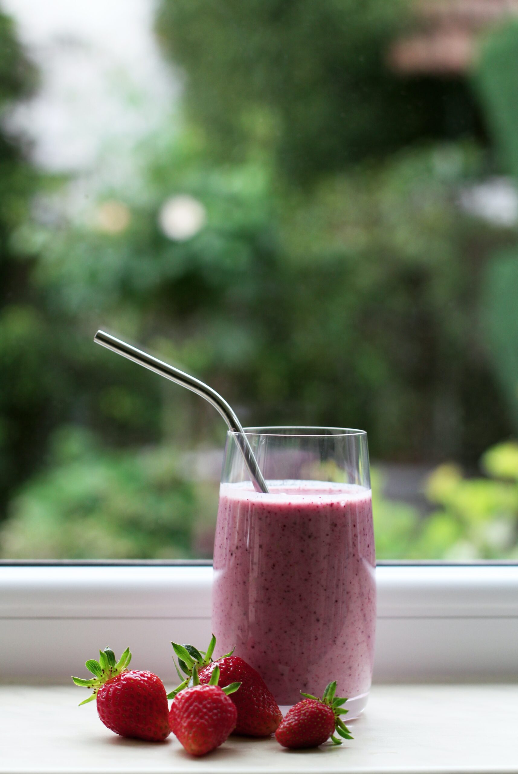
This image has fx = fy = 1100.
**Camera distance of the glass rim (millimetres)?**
521mm

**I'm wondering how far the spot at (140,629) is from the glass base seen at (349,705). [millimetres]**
127mm

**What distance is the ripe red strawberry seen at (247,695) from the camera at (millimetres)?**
466mm

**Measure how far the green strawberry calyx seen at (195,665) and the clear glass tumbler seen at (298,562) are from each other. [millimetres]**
63mm

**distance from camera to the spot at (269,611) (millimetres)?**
480mm

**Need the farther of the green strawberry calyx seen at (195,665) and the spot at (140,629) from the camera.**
the spot at (140,629)

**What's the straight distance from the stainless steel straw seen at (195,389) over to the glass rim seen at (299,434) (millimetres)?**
56mm

